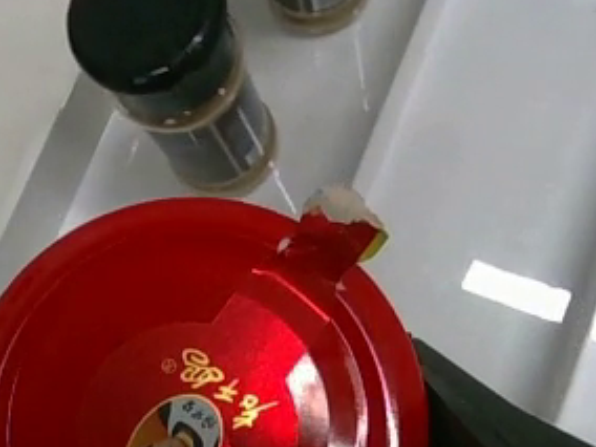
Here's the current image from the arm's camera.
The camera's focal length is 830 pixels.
Figure out whether point (454, 296) or point (257, 311) is nearer the camera.
Answer:
point (257, 311)
Estimate the distance from the camera to point (110, 204). Use cm.
Answer:
approx. 30.4 cm
Tell me which of point (525, 296) and point (13, 349) is more distant from the lens.
Answer:
point (525, 296)
Quick one: depth of point (427, 406) (cm)?
Answer:
approx. 11.3 cm
Does point (196, 445) fall at a range of less than 25 cm from the camera? (Y/N)
Answer:
Y
Please compute the straight-line distance between point (427, 406) and point (257, 311). Use cm.
Answer:
approx. 2.6 cm
